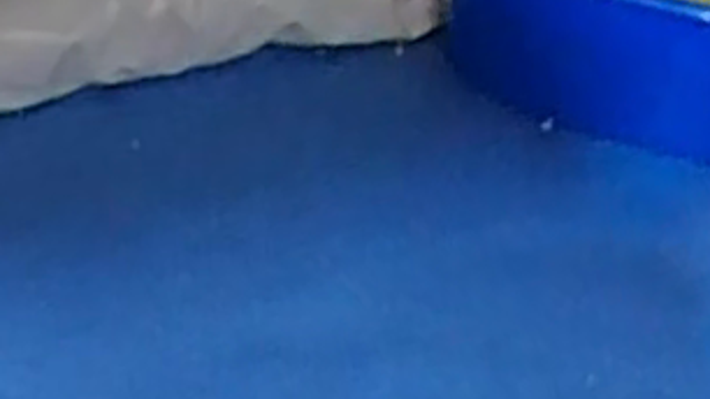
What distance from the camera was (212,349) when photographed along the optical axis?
1.391ft

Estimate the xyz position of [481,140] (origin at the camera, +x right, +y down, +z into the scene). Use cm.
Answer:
(4.4, -2.1, 50.1)

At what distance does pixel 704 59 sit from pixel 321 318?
156 mm

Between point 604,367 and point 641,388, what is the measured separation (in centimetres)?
1.2

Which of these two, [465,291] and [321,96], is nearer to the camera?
[465,291]

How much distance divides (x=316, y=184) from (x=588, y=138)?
10.0cm

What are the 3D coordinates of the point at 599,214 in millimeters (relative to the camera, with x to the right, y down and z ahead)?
(82, 5, 477)

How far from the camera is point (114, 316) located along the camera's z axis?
432 millimetres

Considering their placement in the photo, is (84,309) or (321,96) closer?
(84,309)

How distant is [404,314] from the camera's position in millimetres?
439

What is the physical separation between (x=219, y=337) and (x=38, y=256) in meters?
0.067

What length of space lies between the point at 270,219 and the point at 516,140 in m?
0.095

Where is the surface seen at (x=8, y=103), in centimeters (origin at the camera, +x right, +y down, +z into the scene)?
(-12.1, -3.4, 48.9)

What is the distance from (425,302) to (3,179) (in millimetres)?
149

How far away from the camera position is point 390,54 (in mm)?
535

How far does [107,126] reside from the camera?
1.632 ft

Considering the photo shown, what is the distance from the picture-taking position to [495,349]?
0.432m

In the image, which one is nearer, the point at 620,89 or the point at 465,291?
the point at 465,291

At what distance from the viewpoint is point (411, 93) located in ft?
1.720

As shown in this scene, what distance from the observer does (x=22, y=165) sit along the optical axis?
0.480 m

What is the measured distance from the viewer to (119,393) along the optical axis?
0.407 metres
